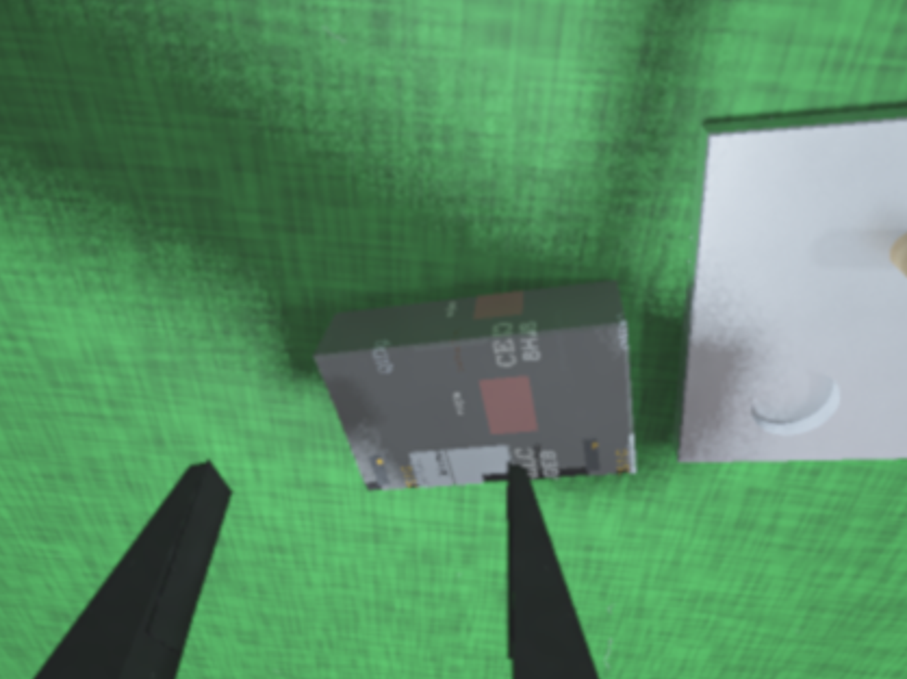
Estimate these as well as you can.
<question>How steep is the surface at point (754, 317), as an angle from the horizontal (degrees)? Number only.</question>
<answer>0</answer>
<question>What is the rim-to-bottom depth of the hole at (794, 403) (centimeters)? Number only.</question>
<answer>0.5</answer>
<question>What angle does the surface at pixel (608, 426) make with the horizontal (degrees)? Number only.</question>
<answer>0</answer>
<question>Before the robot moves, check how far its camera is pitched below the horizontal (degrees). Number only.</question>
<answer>55</answer>
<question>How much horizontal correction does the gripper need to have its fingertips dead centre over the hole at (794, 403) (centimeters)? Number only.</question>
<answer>10.8</answer>
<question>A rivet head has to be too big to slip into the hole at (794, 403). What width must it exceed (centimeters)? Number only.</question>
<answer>2.3</answer>
